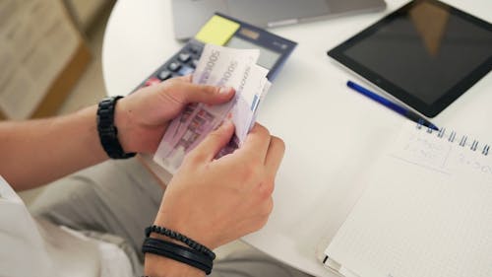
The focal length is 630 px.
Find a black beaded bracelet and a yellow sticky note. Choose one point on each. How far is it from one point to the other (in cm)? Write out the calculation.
Black beaded bracelet: at (180, 239), depth ~ 60.8 cm
Yellow sticky note: at (217, 31), depth ~ 78.2 cm
Offset across the image ~ 23.1 cm
Depth offset = 78.2 - 60.8 = 17.4 cm
Distance = sqrt(offset across the image**2 + depth offset**2) = sqrt(23.1**2 + 17.4**2) = 28.9 cm
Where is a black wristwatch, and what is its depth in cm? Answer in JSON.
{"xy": [110, 129], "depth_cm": 73.3}
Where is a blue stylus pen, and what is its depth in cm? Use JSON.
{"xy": [392, 105], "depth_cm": 71.3}
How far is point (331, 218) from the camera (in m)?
0.633
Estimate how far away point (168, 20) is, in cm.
83.6
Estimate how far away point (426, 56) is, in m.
0.736
